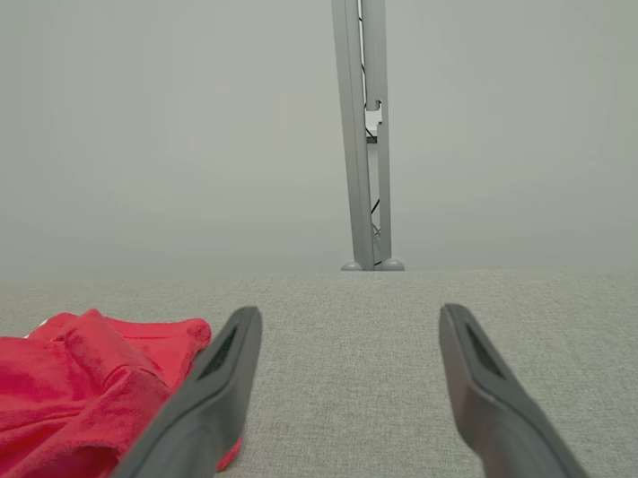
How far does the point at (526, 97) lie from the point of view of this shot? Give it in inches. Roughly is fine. 25 inches
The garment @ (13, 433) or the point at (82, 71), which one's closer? The garment @ (13, 433)
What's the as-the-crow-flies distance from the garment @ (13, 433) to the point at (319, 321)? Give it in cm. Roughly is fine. 22 centimeters
